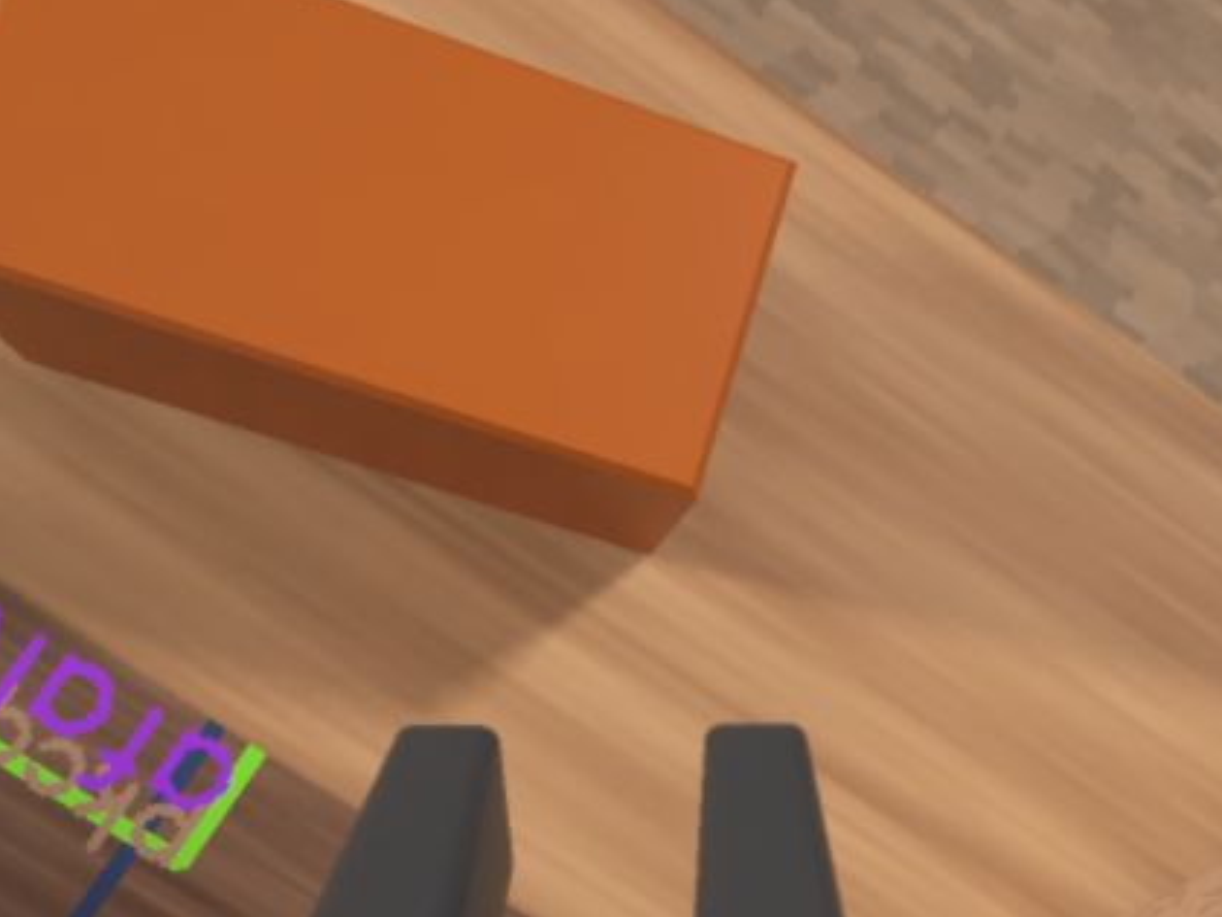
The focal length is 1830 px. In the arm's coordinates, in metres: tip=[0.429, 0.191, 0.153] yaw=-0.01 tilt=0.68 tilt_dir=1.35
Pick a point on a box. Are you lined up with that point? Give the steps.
Box: at (356, 234)
Spot straight below the gripper: (543, 790)
Offset right in the picture ≈ -0.016 m
Offset up in the picture ≈ 0.044 m
Picture right, in the arm's axes = (cos(yaw), sin(yaw)) = (cos(-0.01), sin(-0.01)) = (1.000, -0.010)
Picture up, in the arm's axes = (-sin(yaw), cos(yaw)) = (0.010, 1.000)
Move = offset right × picture right + offset up × picture up = -0.016 × (1.000, -0.010) + 0.044 × (0.010, 1.000) = (-0.016, 0.044) m
Target = tip + move = (0.429, 0.191) + (-0.016, 0.044) = (0.413, 0.235) m
Distance to move = √((-0.016)² + 0.044²) = 0.047 m
Lined up (within 0.02 m)? 0.047 ≥ 0.02, so no
